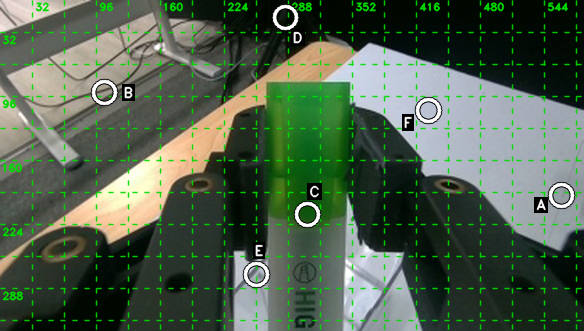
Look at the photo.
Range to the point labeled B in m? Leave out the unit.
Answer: 1.610
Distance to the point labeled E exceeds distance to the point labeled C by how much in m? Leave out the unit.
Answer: 0.195
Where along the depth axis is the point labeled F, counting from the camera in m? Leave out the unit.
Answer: 0.424
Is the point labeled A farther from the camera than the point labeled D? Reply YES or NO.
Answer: NO
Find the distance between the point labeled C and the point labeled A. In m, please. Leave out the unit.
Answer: 0.351
